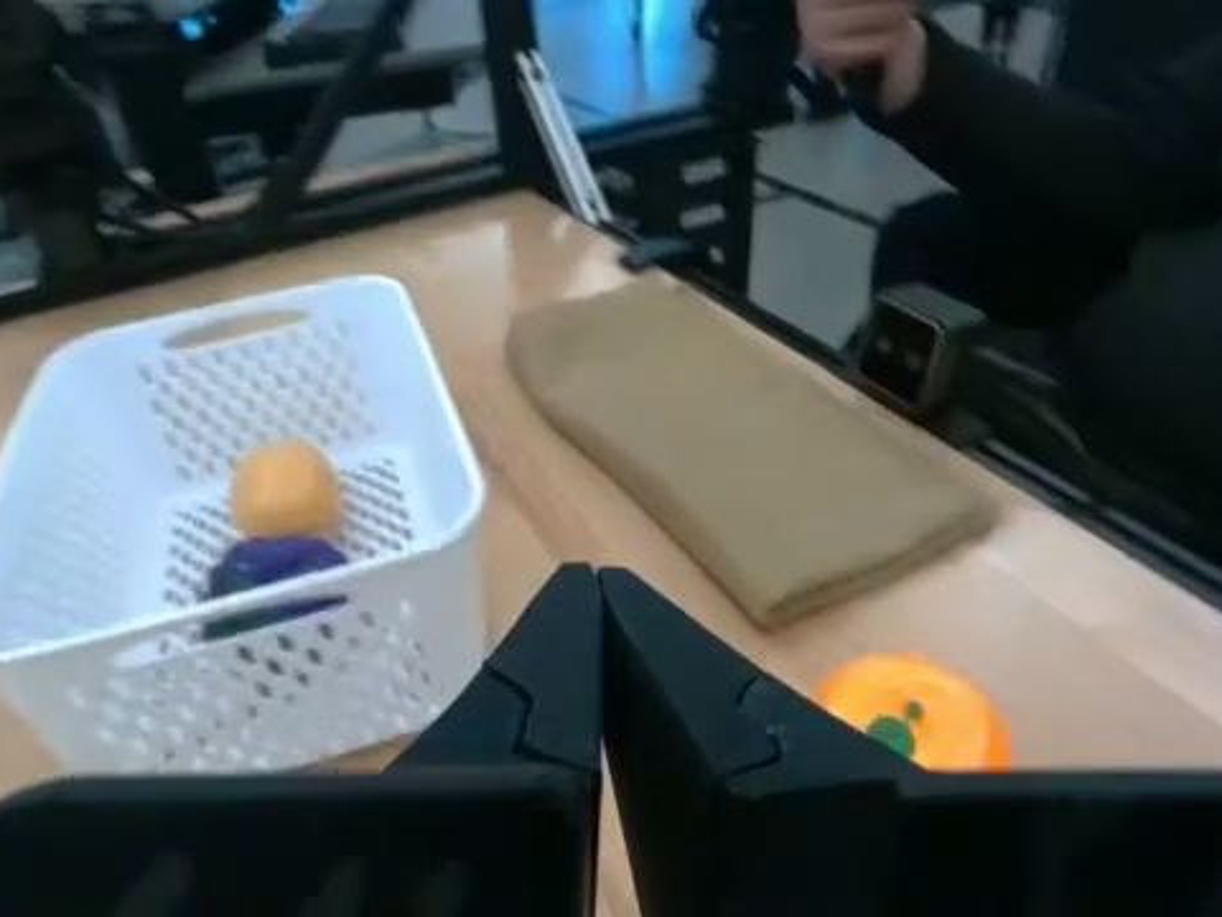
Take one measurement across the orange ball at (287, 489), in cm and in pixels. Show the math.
Physical size ≈ 4.3 cm
Opposite edges: (232, 489), (339, 489)
Size in the image = 339 - 232 = 107 px
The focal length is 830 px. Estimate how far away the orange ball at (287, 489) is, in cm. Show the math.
Depth = focal length * physical size / size in the image = 830 * 4.3 / 107 = 33.4 cm
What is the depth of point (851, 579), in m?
0.31
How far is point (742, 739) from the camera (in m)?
0.06
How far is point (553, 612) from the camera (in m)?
0.09
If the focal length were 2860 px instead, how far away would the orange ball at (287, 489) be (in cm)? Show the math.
Depth = focal length * physical size / size in the image = 2860 * 4.3 / 107 = 114.9 cm
